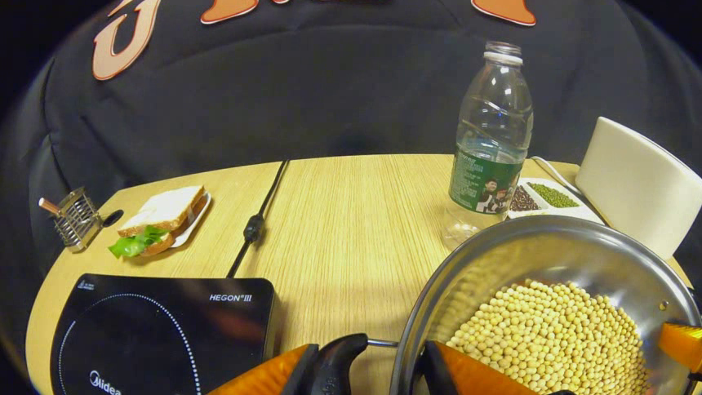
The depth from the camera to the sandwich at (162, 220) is 25.2 cm.
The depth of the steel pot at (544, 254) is 16.4 cm.
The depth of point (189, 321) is 13.1 cm.
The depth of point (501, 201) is 18.6 cm.
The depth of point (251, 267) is 23.4 cm.
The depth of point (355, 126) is 47.7 cm.
